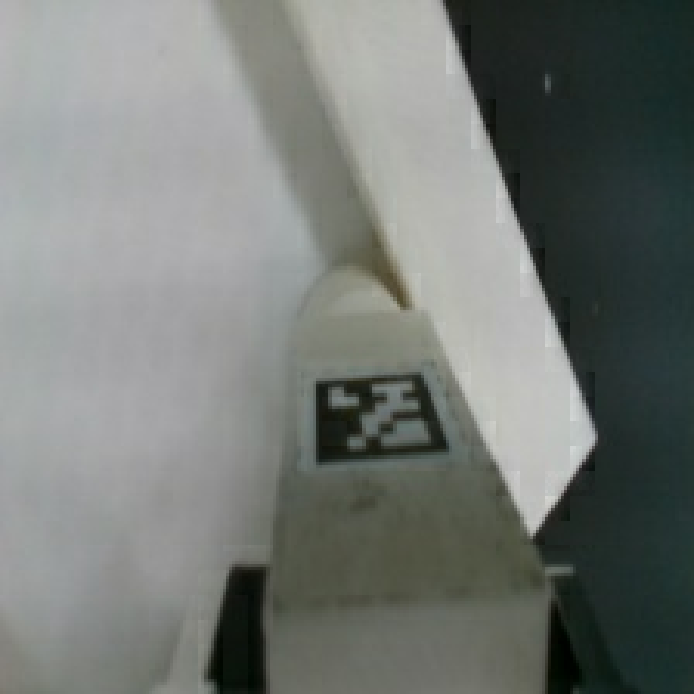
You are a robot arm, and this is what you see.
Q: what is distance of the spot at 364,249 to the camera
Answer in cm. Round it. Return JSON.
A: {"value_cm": 14}
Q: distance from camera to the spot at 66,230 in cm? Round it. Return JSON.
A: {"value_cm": 13}
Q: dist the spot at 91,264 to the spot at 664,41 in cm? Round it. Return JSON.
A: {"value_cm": 17}
